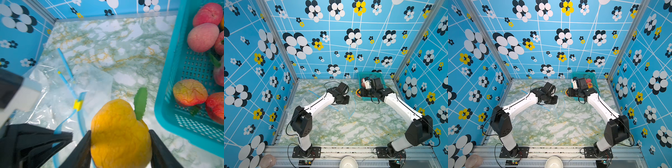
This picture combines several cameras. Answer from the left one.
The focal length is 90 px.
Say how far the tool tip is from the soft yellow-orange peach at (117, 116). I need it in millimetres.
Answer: 27 millimetres
